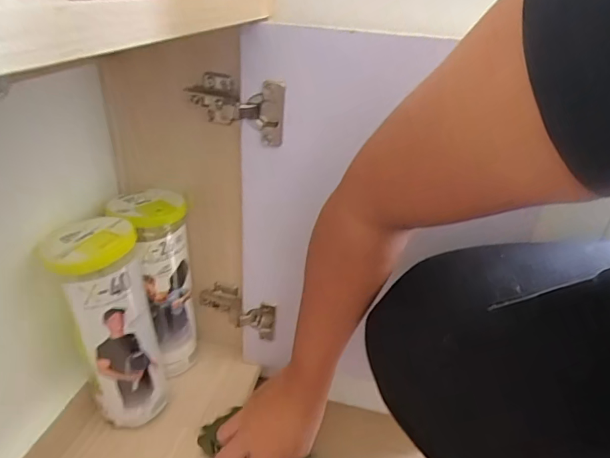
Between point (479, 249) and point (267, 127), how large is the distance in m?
0.222

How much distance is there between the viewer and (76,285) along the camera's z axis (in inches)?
15.22

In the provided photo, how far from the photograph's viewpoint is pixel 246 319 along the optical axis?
1.781 ft

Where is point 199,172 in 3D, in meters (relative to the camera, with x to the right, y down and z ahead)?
(-0.120, -0.065, 0.500)

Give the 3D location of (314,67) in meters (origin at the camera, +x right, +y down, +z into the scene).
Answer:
(0.009, -0.148, 0.402)

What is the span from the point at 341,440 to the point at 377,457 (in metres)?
0.053

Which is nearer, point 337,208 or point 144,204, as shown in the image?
point 337,208

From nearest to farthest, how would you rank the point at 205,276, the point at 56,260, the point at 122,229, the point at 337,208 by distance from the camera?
the point at 337,208
the point at 56,260
the point at 122,229
the point at 205,276

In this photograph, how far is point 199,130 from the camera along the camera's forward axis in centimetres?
46.4

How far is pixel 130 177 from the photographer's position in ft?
1.627

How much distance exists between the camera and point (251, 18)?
36.1 cm

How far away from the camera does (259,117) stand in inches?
16.83

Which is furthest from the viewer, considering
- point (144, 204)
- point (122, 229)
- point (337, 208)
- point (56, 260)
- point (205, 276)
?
point (205, 276)

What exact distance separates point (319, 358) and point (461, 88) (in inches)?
10.56

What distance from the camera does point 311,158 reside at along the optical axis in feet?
1.512

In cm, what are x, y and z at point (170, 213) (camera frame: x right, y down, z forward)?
(-14.3, -1.7, 46.9)

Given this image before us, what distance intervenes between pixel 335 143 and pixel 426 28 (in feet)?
0.464

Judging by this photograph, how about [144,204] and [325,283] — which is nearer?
[325,283]

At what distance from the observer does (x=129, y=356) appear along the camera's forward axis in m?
0.445

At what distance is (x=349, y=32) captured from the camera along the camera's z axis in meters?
0.376

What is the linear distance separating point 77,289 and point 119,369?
107 millimetres

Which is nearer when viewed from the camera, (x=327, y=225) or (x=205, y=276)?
(x=327, y=225)

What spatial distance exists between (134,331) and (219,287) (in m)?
0.146
